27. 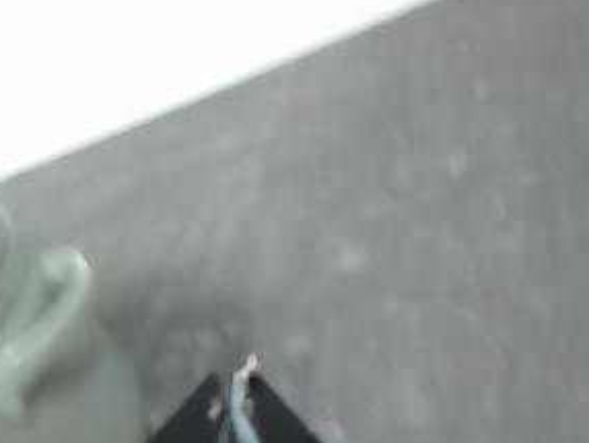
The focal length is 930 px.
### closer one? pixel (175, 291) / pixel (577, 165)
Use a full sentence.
Looking at pixel (175, 291) and pixel (577, 165), what sits nearer the lens is pixel (577, 165).

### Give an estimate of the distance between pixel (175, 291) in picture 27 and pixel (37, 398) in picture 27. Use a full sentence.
Measured point to point, pixel (175, 291) in picture 27 and pixel (37, 398) in picture 27 are 22.7cm apart.

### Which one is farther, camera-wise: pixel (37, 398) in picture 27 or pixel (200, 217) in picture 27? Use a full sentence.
Of pixel (37, 398) in picture 27 and pixel (200, 217) in picture 27, the one with the larger depth is pixel (200, 217) in picture 27.

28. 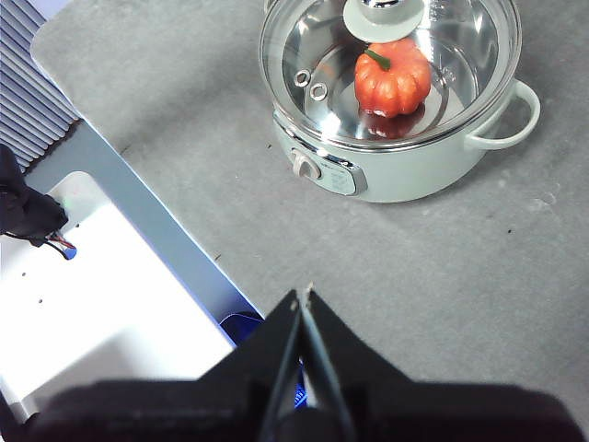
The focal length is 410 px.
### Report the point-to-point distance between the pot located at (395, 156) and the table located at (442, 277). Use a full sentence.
From the pot located at (395, 156) to the table located at (442, 277) it is 15.5cm.

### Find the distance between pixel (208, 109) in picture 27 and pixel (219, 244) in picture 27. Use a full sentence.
The actual distance between pixel (208, 109) in picture 27 and pixel (219, 244) in picture 27 is close to 24.2cm.

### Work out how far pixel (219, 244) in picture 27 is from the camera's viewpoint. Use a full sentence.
Pixel (219, 244) in picture 27 has a depth from the camera of 60.4cm.

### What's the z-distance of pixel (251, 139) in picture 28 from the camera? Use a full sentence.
The camera is separated from pixel (251, 139) in picture 28 by 54.9cm.

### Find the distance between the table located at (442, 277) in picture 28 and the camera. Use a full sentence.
Seen from the camera, the table located at (442, 277) in picture 28 lies at a depth of 44.1cm.

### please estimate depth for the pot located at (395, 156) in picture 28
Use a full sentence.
The distance between the lens and the pot located at (395, 156) in picture 28 is 36.3cm.

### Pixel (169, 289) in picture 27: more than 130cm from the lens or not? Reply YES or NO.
NO.

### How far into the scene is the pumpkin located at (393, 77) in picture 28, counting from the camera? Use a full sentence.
The range from the camera to the pumpkin located at (393, 77) in picture 28 is 41.3cm.

